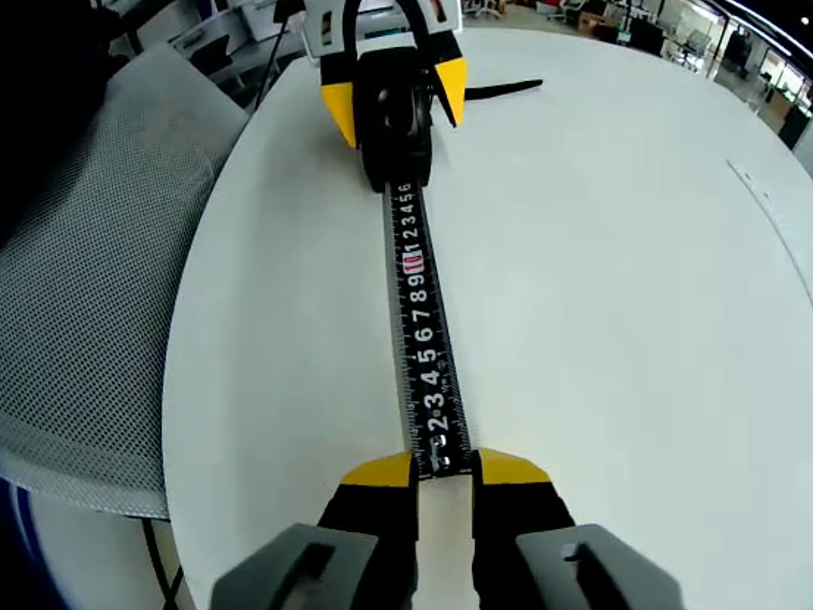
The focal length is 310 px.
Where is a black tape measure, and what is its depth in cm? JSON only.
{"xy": [440, 447], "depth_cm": 11.5}
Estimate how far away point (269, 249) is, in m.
0.18
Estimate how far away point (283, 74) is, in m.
0.35
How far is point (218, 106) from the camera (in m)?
0.24
